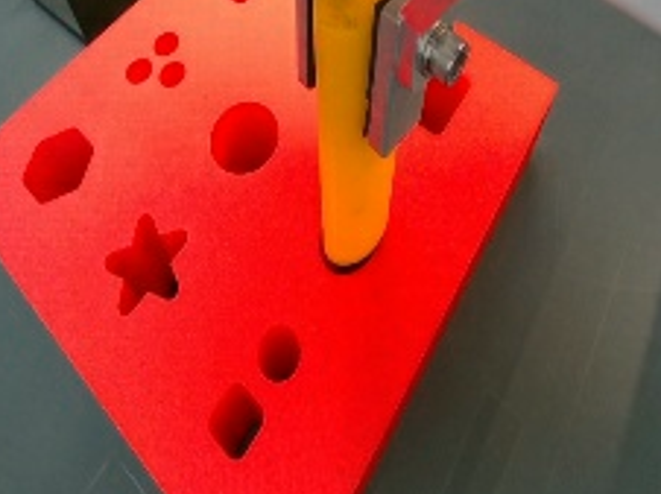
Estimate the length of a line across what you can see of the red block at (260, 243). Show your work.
Real size: about 23.1 cm
Edges: (24, 108), (435, 344)
Apparent size = sqrt((435 - 24)^2 + (344 - 108)^2) = 474 px
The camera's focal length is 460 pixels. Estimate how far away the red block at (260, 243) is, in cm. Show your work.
Distance = focal length * real size / apparent size = 460 * 23.1 / 474 = 22.4 cm
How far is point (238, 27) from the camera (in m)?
0.268
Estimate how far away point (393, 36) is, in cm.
11.1
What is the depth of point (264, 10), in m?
0.274
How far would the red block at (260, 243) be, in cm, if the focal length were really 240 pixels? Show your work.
Distance = focal length * real size / apparent size = 240 * 23.1 / 474 = 11.7 cm
